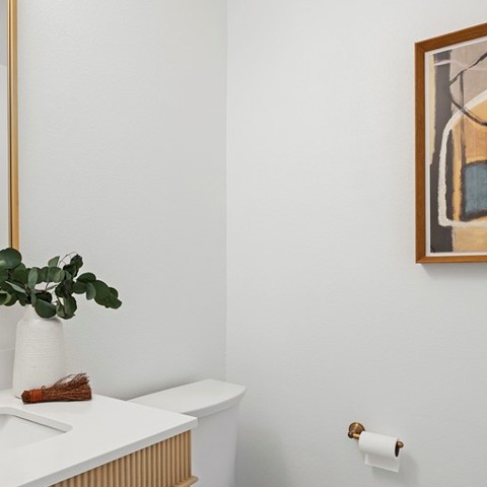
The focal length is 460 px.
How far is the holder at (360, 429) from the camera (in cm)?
155.2
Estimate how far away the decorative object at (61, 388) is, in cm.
107.5
